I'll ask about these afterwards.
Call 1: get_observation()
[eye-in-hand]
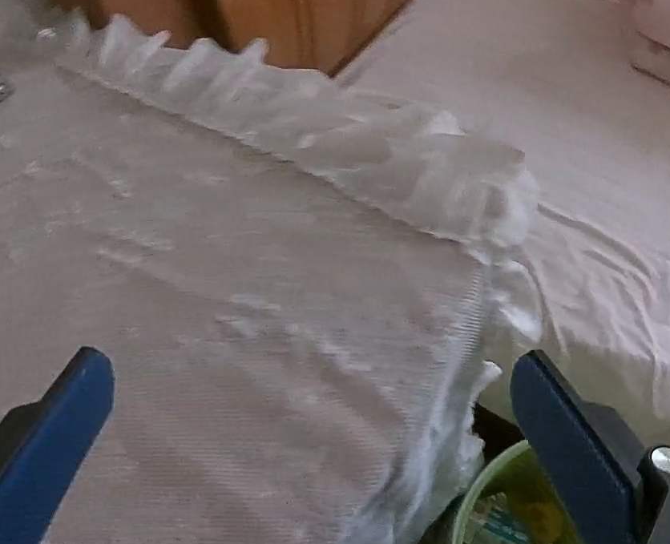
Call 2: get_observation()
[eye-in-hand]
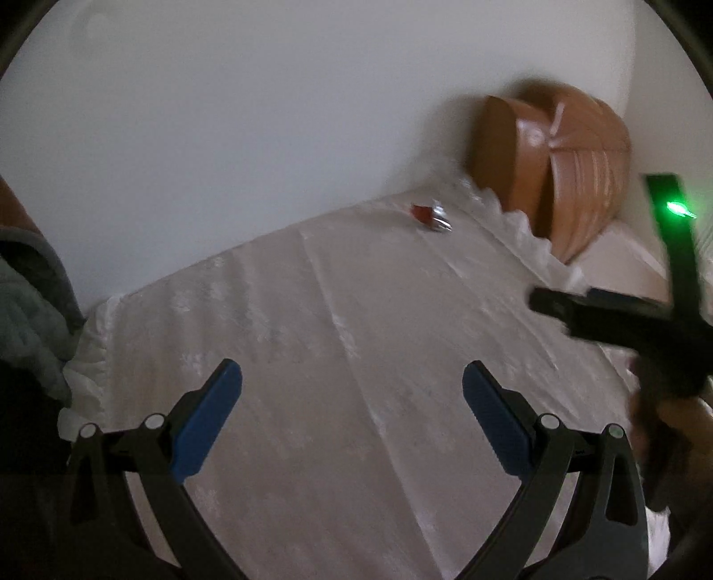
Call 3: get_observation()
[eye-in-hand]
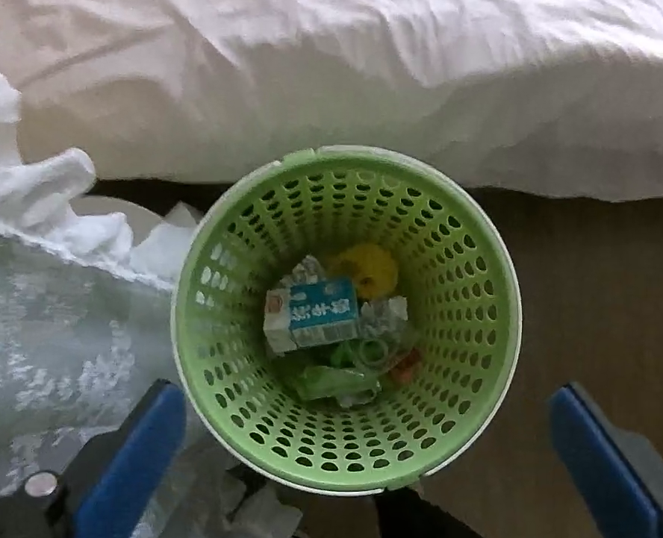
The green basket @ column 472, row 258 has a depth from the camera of 377 mm.
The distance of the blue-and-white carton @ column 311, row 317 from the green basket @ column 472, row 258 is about 197 mm.
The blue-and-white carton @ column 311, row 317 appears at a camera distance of 501 mm.
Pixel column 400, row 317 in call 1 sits 270 mm from the camera.
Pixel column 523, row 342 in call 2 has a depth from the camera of 250 mm.
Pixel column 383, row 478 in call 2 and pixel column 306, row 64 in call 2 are 418 mm apart.
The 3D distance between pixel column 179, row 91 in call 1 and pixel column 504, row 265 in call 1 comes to 290 mm.
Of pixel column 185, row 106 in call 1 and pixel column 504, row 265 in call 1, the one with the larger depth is pixel column 185, row 106 in call 1.
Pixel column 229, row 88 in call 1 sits 372 mm from the camera.
